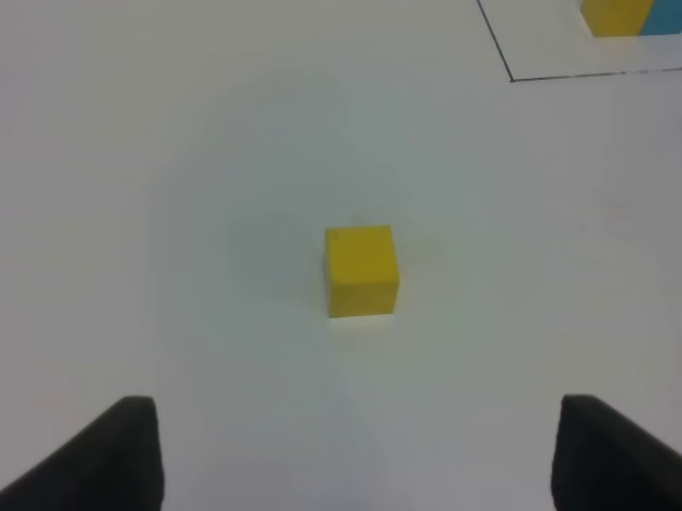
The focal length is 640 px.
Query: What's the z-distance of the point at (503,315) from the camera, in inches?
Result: It's roughly 15.4in from the lens.
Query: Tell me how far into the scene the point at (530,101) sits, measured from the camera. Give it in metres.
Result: Maybe 0.507m.
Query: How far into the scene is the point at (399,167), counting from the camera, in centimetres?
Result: Somewhere near 45.7cm.
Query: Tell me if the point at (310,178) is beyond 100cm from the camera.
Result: Nope.
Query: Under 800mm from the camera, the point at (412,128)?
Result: Yep.
